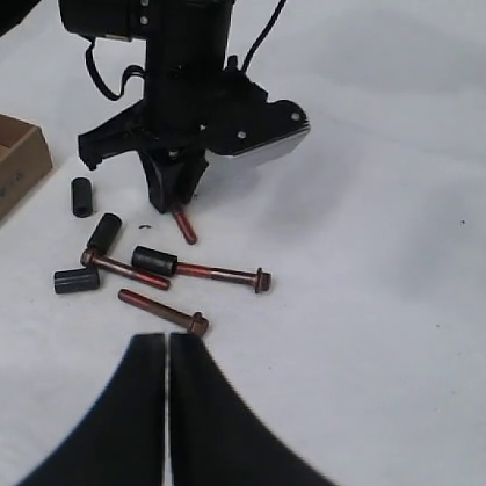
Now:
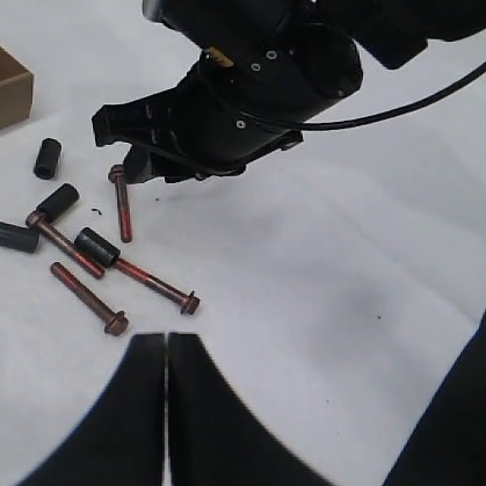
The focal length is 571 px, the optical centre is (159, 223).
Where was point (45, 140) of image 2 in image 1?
[74, 181]
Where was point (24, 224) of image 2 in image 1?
[81, 265]
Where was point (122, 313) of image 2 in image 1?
[198, 314]
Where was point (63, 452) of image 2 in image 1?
on the gripper
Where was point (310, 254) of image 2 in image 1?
[367, 187]
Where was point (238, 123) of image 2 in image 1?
moved
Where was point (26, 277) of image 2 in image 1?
[100, 313]
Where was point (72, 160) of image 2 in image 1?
[105, 190]
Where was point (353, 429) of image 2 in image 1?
[474, 344]
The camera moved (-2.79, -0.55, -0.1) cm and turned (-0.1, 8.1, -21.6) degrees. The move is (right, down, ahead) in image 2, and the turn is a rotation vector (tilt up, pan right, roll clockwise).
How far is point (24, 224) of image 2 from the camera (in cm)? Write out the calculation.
Same point in image 1: (81, 265)
Lens distortion: small
With the camera's turn undone = (81, 265) rotated by (0.1, -8.1, 21.6) degrees = (-12, 217)
Parallax in x = -12 − 24 = -36 px
Pixels from centre = -12 − 159 = -171 px
Depth = (focal length × move right − pixels from centre × move ahead) ÷ parallax = (571 × (-2.79) − (-171) × (-0.1)) ÷ (-36) = (-1593.09 − 17.1) ÷ (-36) = -1610.19 ÷ (-36) = 44.7 cm
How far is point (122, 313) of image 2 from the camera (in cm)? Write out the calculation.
Same point in image 1: (198, 314)
Lens distortion: small
With the camera's turn undone = (198, 314) rotated by (0.1, -8.1, 21.6) degrees = (83, 306)
Parallax in x = 83 − 122 = -39 px
Pixels from centre = 83 − 159 = -76 px
Depth = (focal length × move right − pixels from centre × move ahead) ÷ parallax = (571 × (-2.79) − (-76) × (-0.1)) ÷ (-39) = (-1593.09 − 7.6) ÷ (-39) = -1600.69 ÷ (-39) = 41.0 cm
